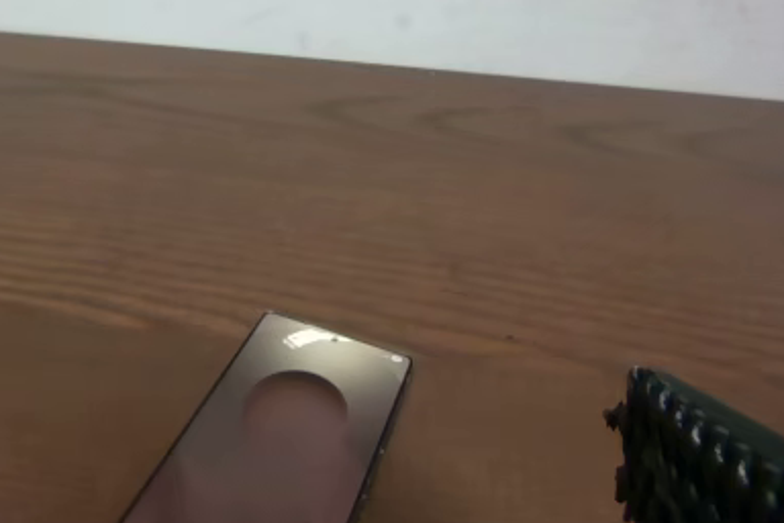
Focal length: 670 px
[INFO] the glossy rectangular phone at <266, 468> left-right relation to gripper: Left
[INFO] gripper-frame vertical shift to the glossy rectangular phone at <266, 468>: Down: 14cm
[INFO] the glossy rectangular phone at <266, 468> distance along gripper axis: 11cm
